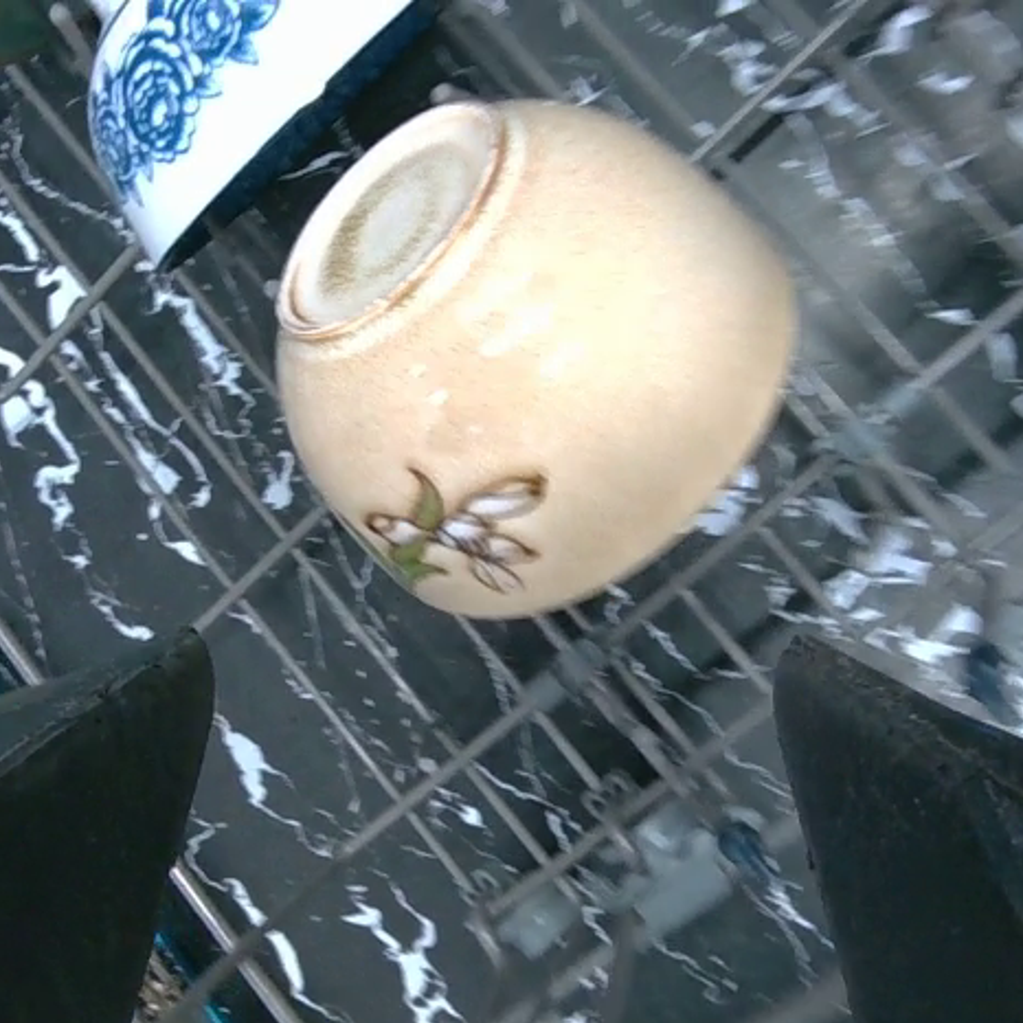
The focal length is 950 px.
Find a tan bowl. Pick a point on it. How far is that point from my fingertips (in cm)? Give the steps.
Where the fingertips would meet: pixel (490, 649), depth ≈ 14.9 cm
Tan bowl: pixel (536, 363), depth ≈ 16.9 cm
Forward = object depth − fingertip depth = 16.9 − 14.9 = 2.0 cm
Right of the fingertips ≈ 0.8 cm
Down from the fingertips ≈ -4.8 cm
Distance = √(forward² + right² + down²) = √(2.0² + 0.8² + (-4.8)²) = 5.3 cm
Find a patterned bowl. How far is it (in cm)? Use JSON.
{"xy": [196, 88], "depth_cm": 19.6}
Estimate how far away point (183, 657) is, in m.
0.137
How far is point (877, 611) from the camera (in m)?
0.295
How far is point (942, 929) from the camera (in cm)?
9.3
